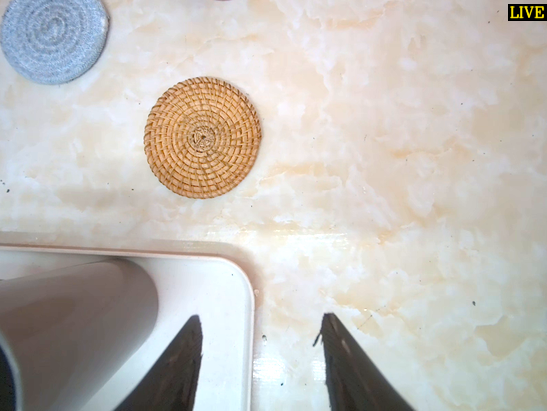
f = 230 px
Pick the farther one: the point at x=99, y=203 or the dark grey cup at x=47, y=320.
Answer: the point at x=99, y=203
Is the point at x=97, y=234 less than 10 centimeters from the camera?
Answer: nope
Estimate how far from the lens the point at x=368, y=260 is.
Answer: 21.0 centimeters
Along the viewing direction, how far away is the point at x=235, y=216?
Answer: 20.8 centimeters
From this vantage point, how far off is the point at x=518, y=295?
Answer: 21.4 centimeters
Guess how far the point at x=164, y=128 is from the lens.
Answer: 20.5 centimeters
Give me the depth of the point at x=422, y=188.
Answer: 21.8 centimeters
